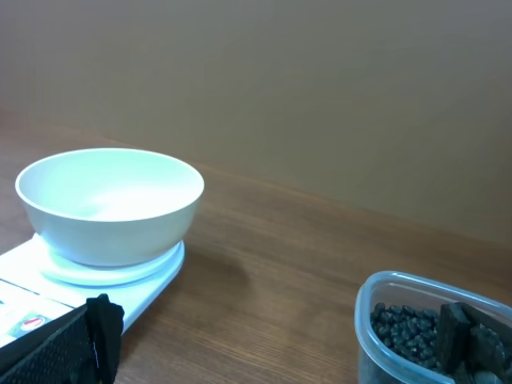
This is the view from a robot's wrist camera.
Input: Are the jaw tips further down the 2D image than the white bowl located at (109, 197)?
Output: Yes.
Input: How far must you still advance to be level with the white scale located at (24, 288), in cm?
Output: Measured along the approach axis, the fingertips are short of the white scale located at (24, 288) by 16.4cm.
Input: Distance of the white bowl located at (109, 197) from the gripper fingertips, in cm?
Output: The white bowl located at (109, 197) lies roughly 36.9cm from the fingertips.
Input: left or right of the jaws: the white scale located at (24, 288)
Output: To bring the tool in line with the white scale located at (24, 288), nudge it left.
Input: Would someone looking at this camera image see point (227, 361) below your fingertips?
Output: Yes.
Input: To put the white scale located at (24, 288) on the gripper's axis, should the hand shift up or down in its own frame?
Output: In the gripper's frame, the vertical direction toward the white scale located at (24, 288) is down.
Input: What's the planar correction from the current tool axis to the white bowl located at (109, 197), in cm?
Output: The alignment correction needed for the white bowl located at (109, 197) in the end effector's frame is 20.2cm to the left and 10.3cm down.
